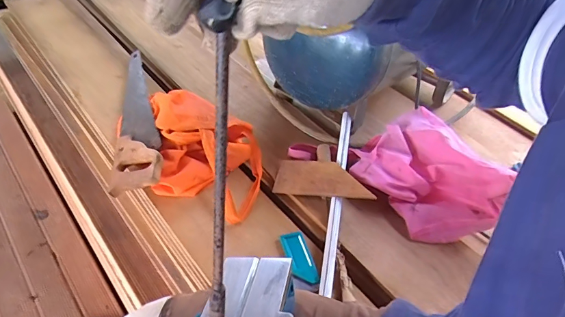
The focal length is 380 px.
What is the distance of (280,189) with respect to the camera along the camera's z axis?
0.753 meters

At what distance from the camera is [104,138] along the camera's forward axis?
2.785 ft

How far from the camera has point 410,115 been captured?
80.4 centimetres

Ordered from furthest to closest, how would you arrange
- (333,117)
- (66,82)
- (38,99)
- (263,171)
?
(38,99) > (66,82) > (333,117) > (263,171)

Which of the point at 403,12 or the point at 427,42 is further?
the point at 427,42

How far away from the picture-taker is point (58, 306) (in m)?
0.839

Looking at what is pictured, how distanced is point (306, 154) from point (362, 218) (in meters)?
0.181

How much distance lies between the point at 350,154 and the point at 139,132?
44.1cm

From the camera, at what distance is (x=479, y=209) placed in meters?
0.686

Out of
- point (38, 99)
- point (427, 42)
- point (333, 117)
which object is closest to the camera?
point (427, 42)

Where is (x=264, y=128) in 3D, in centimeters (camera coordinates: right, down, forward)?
(-4.2, -7.1, 88.8)

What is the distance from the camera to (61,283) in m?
0.878

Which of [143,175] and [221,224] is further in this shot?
[143,175]

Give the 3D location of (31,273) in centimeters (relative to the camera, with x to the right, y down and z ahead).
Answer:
(-58.8, 27.0, 89.0)

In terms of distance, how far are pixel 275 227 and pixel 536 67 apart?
0.493 m

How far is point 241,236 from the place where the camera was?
0.680 m

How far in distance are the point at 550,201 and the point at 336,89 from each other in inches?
20.85

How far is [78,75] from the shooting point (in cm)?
99.8

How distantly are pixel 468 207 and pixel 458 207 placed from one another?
0.053ft

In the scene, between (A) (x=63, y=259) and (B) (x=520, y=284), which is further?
(A) (x=63, y=259)

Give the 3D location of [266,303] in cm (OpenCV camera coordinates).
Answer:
(-1.5, 13.6, 35.7)

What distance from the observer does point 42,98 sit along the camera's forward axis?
118.0cm

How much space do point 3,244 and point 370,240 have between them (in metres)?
0.880
